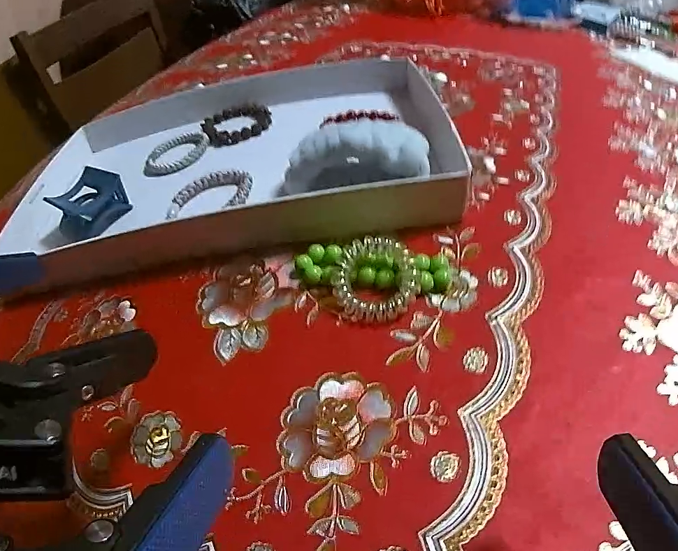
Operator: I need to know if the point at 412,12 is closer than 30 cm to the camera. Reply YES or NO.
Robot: NO
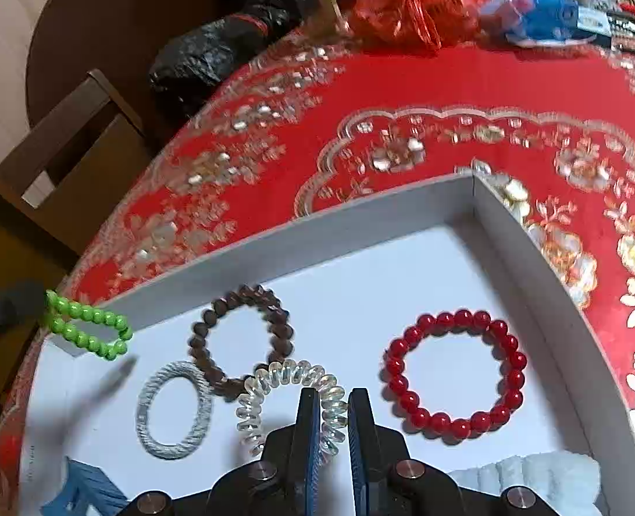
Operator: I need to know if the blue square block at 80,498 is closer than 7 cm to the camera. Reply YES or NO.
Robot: NO
